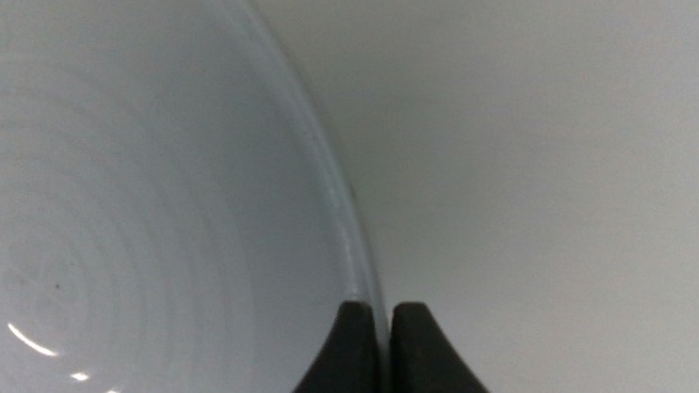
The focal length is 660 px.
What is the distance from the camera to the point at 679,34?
178mm

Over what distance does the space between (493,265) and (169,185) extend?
0.107 m

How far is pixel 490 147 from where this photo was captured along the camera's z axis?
0.194 metres

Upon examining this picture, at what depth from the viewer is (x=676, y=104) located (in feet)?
0.596

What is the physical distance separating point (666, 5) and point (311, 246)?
0.390 feet

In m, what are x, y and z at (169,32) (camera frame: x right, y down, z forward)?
(-0.035, -0.031, 0.126)

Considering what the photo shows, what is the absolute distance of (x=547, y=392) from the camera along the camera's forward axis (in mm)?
205

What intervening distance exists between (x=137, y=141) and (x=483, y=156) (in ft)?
0.340

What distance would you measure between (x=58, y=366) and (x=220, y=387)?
1.50 inches

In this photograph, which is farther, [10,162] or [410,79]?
[410,79]

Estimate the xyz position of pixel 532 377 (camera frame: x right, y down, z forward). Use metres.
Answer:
(0.056, 0.056, 0.205)

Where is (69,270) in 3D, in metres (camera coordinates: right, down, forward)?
(-0.060, 0.016, 0.141)

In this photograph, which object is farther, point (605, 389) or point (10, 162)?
point (605, 389)

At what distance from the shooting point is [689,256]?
189 millimetres

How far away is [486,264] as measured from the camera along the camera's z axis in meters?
0.201

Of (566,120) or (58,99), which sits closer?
(58,99)

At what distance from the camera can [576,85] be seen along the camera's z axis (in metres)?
0.186

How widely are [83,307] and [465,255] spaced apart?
0.361 ft

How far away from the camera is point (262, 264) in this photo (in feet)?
0.441

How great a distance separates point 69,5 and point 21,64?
16 mm

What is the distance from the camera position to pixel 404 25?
0.192m
